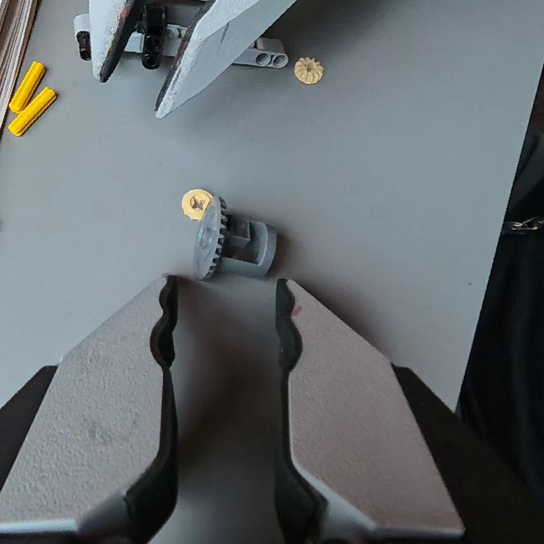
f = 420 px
The camera sees point (398,170) at a depth of 19.7 centimetres.
From the lens, point (363,32) is about 22.0 centimetres away.
The segment joining point (335,337) and point (207,366) has a length of 5.9 centimetres.
As far as I can tell, point (363,133) is 19.9 centimetres from the camera.
Along the camera's viewing axis, point (335,337) is 10.3 centimetres out.
